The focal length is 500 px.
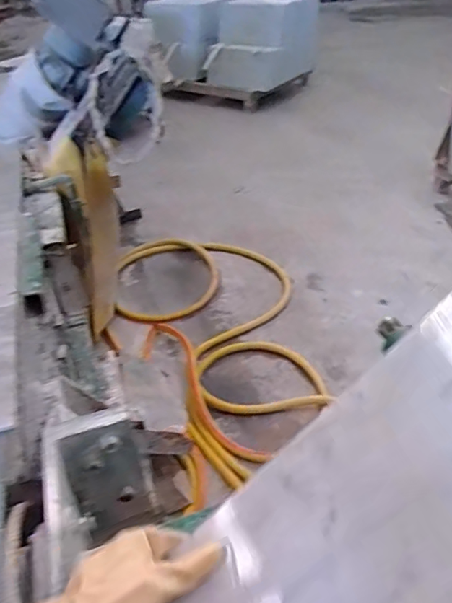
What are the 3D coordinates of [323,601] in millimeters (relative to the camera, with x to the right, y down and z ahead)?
(77, 237, 406)

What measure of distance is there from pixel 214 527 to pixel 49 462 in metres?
0.379

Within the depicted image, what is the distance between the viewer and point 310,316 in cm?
209.2

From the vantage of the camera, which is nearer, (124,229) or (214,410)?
(214,410)

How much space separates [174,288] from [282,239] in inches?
25.06

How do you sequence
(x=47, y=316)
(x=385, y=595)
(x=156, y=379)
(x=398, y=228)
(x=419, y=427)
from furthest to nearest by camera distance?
1. (x=398, y=228)
2. (x=156, y=379)
3. (x=47, y=316)
4. (x=419, y=427)
5. (x=385, y=595)

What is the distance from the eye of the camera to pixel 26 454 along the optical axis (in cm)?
87.0

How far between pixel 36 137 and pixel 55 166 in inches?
5.07

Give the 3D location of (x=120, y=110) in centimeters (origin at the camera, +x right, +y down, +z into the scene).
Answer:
(-33.5, -61.0, 156.2)

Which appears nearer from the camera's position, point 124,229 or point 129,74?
point 129,74

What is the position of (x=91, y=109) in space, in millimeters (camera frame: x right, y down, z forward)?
(-385, -551, 1401)

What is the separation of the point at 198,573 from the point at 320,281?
191.5 cm

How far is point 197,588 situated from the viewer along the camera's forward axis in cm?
43.1

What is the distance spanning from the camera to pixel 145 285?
2173mm

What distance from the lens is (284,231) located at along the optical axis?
8.197ft

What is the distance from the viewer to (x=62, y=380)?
1.020m

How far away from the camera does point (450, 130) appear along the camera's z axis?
2478 mm

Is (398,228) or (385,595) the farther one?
(398,228)

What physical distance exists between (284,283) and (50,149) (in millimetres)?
1073

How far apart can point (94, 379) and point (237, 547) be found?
35.36 inches

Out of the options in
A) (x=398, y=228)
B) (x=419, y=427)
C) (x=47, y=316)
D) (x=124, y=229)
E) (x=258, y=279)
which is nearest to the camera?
(x=419, y=427)

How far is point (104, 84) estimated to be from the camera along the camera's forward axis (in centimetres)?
143.4

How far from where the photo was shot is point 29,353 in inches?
40.79
